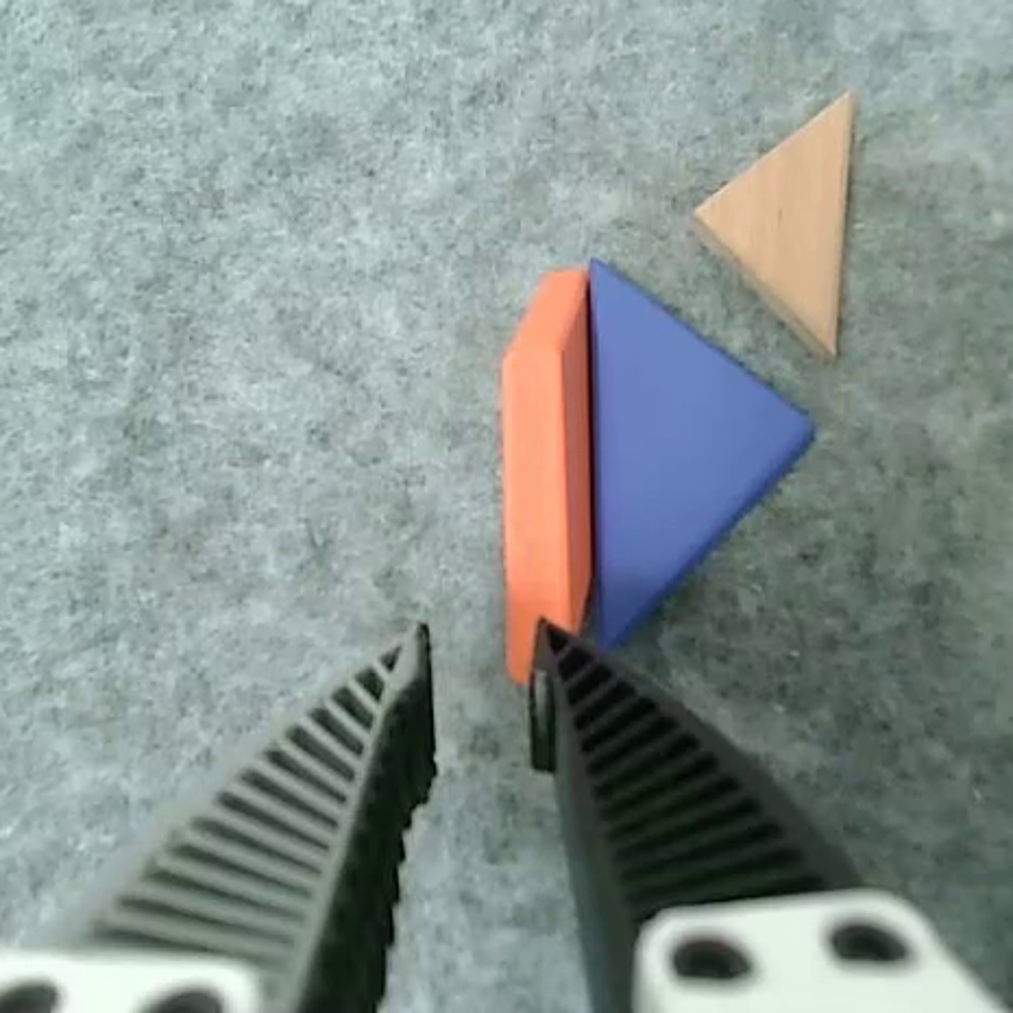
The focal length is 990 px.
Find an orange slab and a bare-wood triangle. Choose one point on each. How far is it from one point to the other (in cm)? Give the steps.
Orange slab: pixel (547, 478), depth ~ 13.6 cm
Bare-wood triangle: pixel (791, 218), depth ~ 15.1 cm
Offset in the image plane ~ 5.5 cm
Depth offset = 15.1 - 13.6 = 1.5 cm
Straight-line distance = sqrt(offset in the image plane**2 + depth offset**2) = sqrt(5.5**2 + 1.5**2) = 5.7 cm
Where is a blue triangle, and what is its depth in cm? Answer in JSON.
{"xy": [680, 445], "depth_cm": 14.4}
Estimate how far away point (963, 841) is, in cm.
13.6
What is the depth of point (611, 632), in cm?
14.5
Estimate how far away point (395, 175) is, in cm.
17.8
